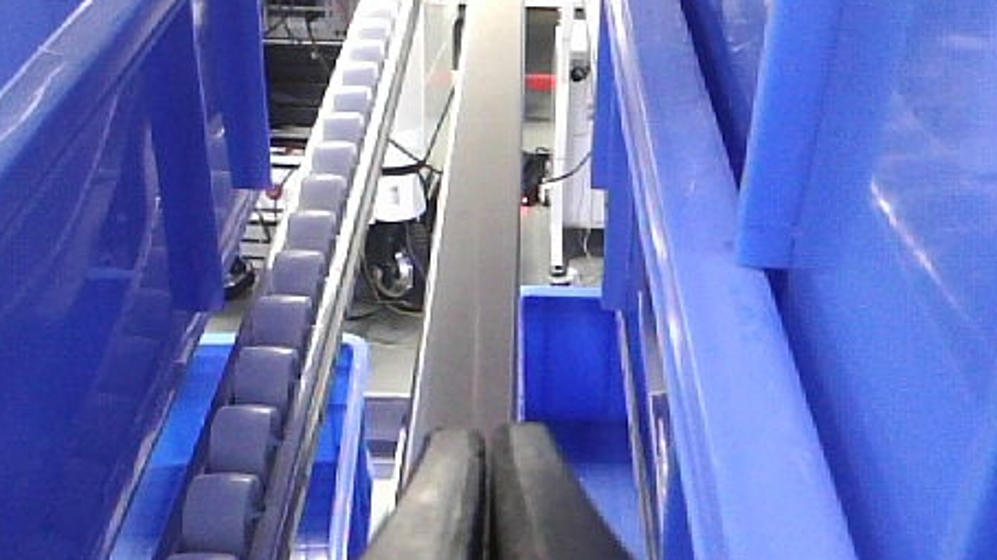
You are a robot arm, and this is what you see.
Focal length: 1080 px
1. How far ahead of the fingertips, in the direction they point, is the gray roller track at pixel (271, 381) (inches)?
12.0 inches
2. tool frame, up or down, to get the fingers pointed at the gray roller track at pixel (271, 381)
down
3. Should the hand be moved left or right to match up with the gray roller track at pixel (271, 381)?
left
